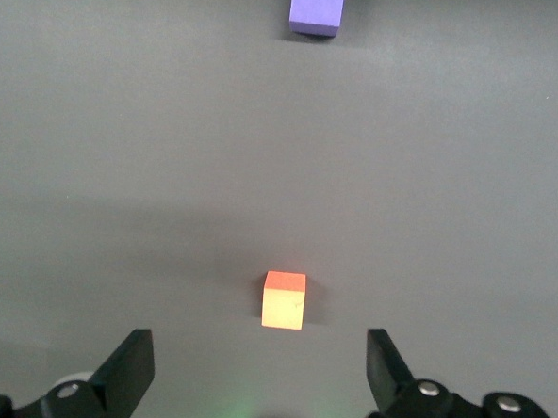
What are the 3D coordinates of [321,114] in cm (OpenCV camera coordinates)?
(6.1, -13.4, 51.8)

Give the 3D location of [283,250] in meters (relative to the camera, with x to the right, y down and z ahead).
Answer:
(0.007, 0.066, 0.570)

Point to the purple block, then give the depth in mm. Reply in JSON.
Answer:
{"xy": [319, 8], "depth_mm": 434}

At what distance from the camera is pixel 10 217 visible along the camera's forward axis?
59.3 cm

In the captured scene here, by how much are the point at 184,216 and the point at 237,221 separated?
0.084 m

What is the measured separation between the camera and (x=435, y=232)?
1.788 ft

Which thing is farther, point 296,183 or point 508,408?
point 296,183

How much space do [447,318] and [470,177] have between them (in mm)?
226

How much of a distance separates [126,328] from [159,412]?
180 millimetres

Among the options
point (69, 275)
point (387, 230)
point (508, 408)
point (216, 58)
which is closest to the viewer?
point (508, 408)

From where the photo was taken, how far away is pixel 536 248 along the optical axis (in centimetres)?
53.9

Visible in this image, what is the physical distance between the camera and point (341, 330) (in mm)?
595

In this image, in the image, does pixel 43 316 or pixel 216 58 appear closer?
pixel 216 58

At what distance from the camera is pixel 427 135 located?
51.4cm

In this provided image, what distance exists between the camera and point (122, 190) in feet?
1.862

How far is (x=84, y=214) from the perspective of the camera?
0.582 m

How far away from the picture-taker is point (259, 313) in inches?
23.58

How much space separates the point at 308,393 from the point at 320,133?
0.442 meters
